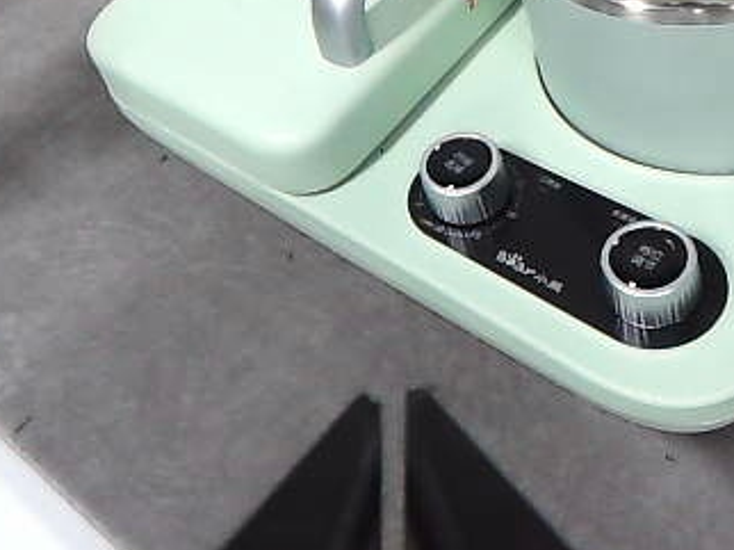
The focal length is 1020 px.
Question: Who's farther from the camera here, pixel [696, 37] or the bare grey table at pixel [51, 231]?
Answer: the bare grey table at pixel [51, 231]

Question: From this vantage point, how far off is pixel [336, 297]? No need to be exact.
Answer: approx. 47 centimetres

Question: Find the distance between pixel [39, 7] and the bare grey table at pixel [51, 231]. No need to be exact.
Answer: approx. 20 centimetres

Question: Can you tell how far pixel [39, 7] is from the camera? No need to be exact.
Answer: approx. 66 centimetres

